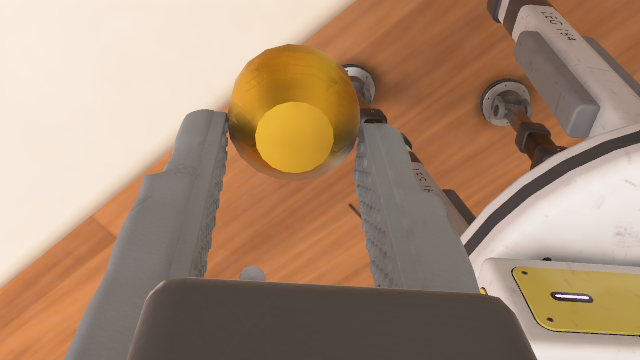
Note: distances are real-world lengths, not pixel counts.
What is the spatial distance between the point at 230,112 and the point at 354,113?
0.033m

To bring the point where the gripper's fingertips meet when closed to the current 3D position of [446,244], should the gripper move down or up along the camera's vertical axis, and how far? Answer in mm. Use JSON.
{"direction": "down", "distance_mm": 22}

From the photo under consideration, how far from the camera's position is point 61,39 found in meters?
0.304

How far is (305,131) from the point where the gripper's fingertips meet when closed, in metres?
0.016

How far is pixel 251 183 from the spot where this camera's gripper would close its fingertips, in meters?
1.125

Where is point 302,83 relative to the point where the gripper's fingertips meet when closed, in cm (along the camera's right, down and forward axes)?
(0.3, -1.4, -1.7)

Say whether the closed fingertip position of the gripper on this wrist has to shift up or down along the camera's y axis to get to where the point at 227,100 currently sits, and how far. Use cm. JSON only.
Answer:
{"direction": "up", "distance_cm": 3.3}

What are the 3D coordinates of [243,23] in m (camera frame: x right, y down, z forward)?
(-0.038, -0.078, 0.304)

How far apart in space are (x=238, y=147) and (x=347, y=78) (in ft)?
0.114

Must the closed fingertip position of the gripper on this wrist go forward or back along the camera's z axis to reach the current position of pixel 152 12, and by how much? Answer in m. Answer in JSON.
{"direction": "forward", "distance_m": 0.131}

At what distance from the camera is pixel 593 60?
591 millimetres

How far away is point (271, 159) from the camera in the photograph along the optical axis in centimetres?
15.7

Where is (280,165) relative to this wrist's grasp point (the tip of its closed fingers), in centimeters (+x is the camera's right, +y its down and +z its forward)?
(-0.3, 0.6, -1.1)

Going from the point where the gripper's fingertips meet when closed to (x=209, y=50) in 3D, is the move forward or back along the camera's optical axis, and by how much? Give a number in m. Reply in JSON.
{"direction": "forward", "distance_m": 0.142}

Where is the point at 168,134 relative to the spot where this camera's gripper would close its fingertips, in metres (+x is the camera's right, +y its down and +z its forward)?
(-0.075, -0.015, 0.164)

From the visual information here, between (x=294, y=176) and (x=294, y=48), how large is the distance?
3.4 cm

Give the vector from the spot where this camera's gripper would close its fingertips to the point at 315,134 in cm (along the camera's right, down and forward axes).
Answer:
(0.7, -0.2, -1.5)

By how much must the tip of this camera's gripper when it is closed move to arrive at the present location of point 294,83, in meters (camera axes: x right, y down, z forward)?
(0.001, -0.014, -0.017)

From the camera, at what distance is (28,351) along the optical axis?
148.8 centimetres

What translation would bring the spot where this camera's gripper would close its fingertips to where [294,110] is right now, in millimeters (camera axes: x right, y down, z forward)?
(1, -7, -18)
